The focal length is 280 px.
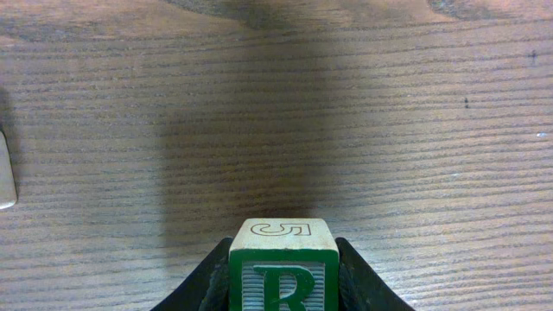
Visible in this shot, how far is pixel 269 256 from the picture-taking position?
7.6 cm

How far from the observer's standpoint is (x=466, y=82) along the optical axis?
12.2cm

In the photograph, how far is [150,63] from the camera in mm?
110

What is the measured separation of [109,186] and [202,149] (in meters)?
0.039

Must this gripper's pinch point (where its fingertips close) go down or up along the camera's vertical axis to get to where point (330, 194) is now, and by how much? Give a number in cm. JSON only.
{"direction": "up", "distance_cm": 1.7}

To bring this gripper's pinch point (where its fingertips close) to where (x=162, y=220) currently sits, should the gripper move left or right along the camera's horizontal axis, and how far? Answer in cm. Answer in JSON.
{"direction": "left", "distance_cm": 4.6}

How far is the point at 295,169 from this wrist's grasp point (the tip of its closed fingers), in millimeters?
36

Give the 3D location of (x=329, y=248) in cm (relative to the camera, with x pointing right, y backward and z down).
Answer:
(1.4, -7.7, 2.6)

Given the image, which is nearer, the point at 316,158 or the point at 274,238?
the point at 274,238

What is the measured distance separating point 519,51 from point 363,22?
0.073m

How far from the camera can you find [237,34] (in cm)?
11.2

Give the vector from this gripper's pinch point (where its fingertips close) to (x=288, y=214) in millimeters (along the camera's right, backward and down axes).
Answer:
(5, -21, -9)

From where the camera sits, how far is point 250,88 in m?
0.113

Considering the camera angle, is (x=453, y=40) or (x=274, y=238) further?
(x=453, y=40)

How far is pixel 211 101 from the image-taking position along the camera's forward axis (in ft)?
0.368

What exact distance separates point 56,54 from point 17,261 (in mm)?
81

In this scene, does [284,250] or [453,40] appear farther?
[453,40]

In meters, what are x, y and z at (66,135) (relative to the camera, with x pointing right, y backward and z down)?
(-0.082, -0.107, -0.008)

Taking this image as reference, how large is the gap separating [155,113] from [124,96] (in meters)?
0.014

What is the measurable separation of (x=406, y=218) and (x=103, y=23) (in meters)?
0.147

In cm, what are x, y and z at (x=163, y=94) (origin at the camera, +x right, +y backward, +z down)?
(-4.5, -11.0, -2.4)

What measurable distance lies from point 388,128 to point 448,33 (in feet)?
0.163

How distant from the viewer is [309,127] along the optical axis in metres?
0.116

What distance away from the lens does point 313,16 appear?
11.5 cm

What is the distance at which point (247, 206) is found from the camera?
0.114 meters
